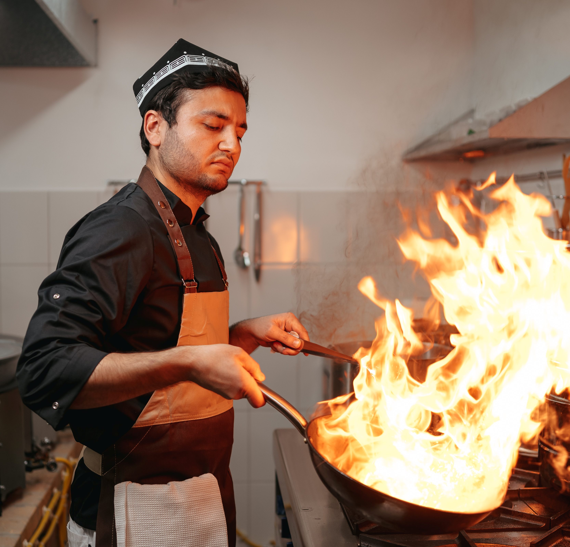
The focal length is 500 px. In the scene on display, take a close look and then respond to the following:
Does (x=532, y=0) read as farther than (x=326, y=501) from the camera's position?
Yes

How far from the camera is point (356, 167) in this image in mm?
2371

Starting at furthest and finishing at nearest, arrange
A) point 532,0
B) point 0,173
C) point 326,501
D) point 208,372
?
point 0,173 → point 532,0 → point 326,501 → point 208,372

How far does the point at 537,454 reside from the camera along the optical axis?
130 centimetres

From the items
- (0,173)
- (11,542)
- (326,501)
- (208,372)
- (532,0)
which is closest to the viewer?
(208,372)

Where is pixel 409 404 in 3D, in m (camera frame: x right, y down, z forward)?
(0.27, 0.28, 1.08)

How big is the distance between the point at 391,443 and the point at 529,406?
0.39m

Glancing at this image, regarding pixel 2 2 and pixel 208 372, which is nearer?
pixel 208 372

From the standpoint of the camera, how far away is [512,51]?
6.54 ft

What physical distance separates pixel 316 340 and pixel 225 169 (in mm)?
988

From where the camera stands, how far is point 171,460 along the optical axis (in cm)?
106

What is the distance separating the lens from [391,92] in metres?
2.36

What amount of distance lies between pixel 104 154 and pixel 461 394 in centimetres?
188

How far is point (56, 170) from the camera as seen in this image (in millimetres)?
2291

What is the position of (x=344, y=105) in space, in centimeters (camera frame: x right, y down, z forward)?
(28, -79, 235)

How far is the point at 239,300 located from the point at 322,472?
1.56 metres

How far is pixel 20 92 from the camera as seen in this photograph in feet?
7.41

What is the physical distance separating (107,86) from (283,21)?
86 centimetres

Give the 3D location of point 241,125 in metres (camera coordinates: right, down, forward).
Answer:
(-0.11, -0.38, 1.28)

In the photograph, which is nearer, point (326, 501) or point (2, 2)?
point (326, 501)

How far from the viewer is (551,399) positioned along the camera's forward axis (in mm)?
1048

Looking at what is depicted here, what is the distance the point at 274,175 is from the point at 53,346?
65.5 inches

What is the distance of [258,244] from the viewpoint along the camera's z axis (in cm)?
234
